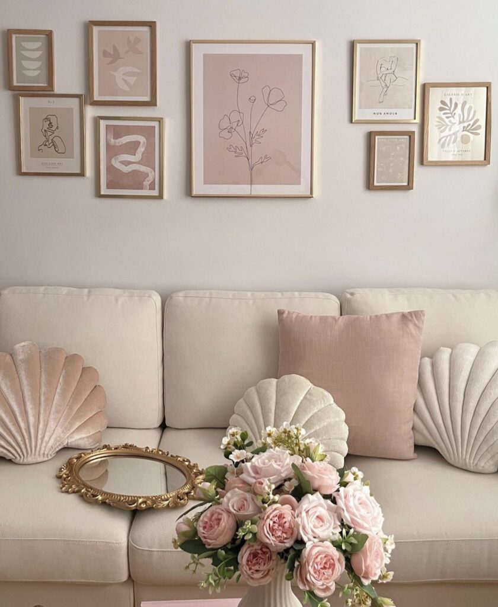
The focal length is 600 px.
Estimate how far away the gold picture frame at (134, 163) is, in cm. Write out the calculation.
Edge pixels: (130, 117), (130, 198)
Real size ≈ 33.5 cm
Size in pixels = 198 - 117 = 81 px
Depth = focal length * real size / size in pixels = 600 * 33.5 / 81 = 248.1 cm
